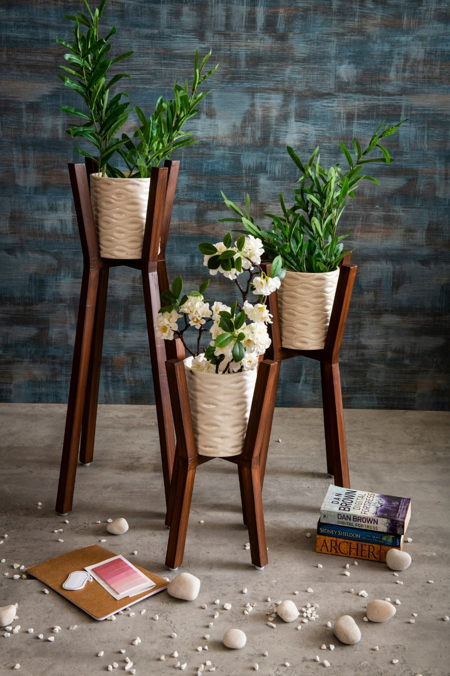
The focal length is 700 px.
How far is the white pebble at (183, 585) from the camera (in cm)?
180.0
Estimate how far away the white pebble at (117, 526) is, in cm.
210.2
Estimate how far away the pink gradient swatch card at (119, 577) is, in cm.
185.4
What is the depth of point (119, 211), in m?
2.137
